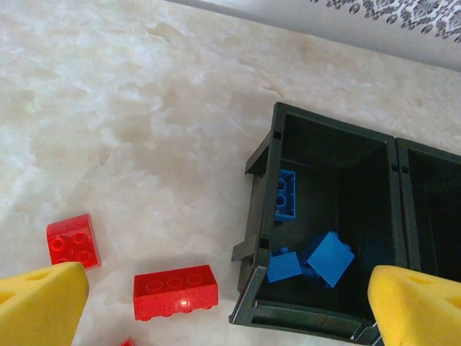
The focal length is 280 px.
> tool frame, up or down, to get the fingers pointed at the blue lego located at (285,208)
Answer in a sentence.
In the gripper frame, the vertical direction toward the blue lego located at (285,208) is down.
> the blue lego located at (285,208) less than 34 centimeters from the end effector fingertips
yes
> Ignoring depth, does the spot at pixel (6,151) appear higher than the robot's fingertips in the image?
Yes.
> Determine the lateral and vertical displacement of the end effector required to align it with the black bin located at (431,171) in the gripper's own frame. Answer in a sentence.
The alignment correction needed for the black bin located at (431,171) in the tool frame is 21.0 centimeters to the right and 5.1 centimeters down.
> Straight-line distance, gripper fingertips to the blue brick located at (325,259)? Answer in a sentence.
The gap between the jaw tips and the blue brick located at (325,259) is about 18.4 centimeters.
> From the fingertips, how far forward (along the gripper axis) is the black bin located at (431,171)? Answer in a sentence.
The fingertips would draw even with the black bin located at (431,171) after a forward move of 19.4 centimeters.
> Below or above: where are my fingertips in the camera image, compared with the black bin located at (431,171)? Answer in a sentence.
In the camera image, the fingertips are below the black bin located at (431,171).
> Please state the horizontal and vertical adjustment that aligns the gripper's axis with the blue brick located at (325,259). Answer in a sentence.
The in-plane displacement from the gripper axis to the blue brick located at (325,259) amounts to 8.7 centimeters to the right and 10.4 centimeters down.
